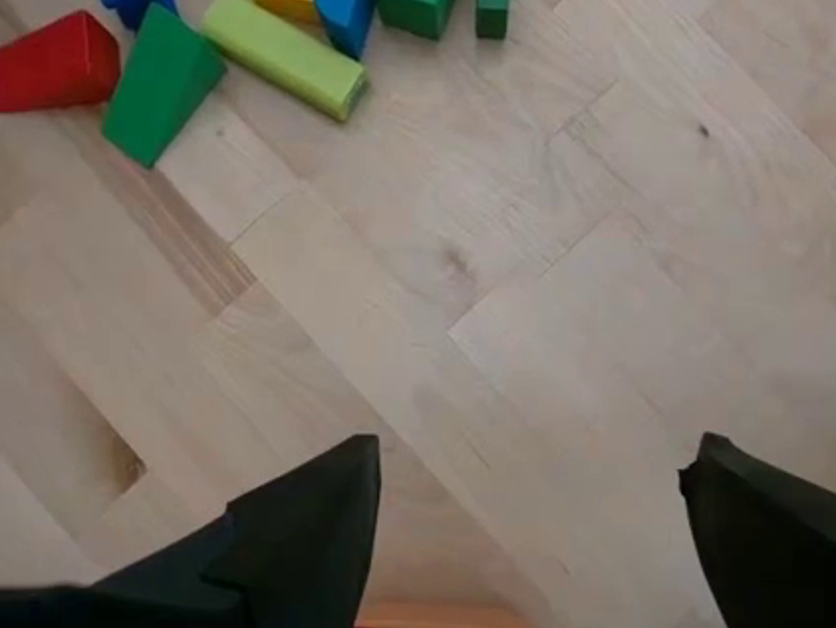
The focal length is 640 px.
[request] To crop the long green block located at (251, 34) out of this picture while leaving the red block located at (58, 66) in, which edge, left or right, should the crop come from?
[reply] right
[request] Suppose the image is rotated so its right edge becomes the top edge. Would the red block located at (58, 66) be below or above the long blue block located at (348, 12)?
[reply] below
